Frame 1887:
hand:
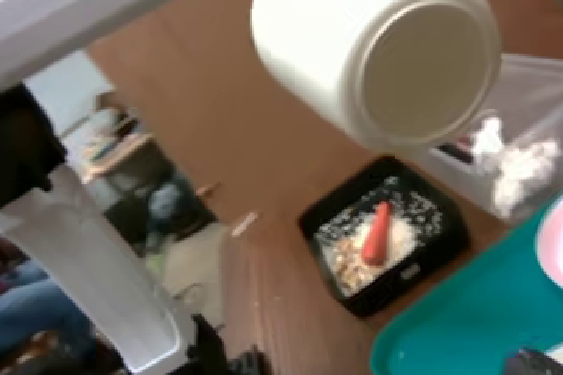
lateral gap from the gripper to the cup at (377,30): 2.4 cm right.
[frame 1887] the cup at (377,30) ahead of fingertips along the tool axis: 7.5 cm.
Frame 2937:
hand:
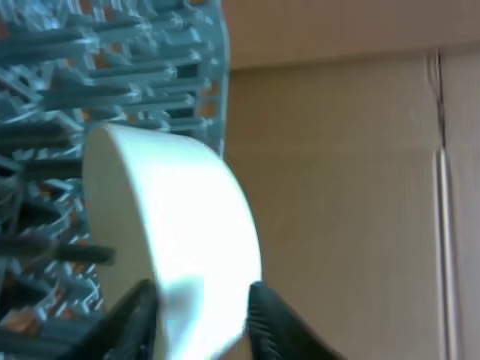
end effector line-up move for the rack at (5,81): 12.4 cm left and 4.3 cm up.
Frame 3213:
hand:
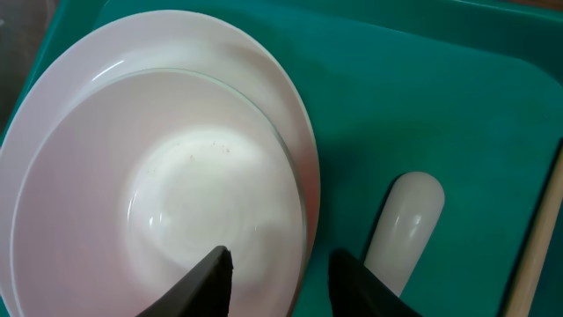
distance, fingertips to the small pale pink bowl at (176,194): 7.8 cm.
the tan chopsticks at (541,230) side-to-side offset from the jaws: 10.5 cm right.
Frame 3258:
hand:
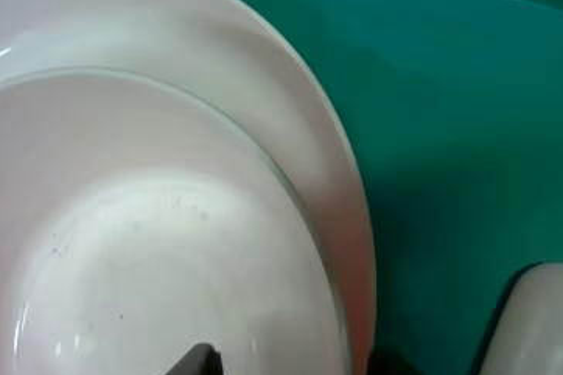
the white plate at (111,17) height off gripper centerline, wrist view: 5.5 cm up.
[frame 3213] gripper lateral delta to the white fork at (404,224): 5.3 cm right.
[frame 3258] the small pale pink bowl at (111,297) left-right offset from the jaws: 4.9 cm left.
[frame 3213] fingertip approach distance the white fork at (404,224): 2.7 cm.
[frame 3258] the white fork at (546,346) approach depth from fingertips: 1.6 cm.
